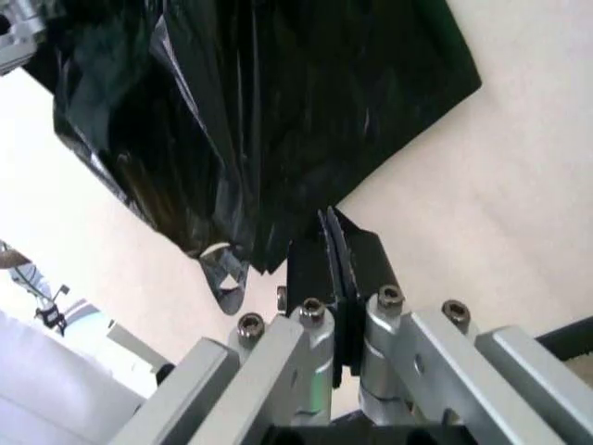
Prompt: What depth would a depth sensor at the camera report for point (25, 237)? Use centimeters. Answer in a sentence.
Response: I'd say 52.3 cm.

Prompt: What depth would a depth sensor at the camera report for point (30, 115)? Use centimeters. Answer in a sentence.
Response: I'd say 39.8 cm.

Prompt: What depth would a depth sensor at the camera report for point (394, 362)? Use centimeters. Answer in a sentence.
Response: I'd say 8.8 cm.

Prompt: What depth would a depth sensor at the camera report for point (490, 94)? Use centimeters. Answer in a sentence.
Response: I'd say 29.7 cm.

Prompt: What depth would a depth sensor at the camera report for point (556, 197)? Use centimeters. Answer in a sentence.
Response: I'd say 33.9 cm.

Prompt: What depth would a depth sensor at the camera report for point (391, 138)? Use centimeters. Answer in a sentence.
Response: I'd say 29.6 cm.

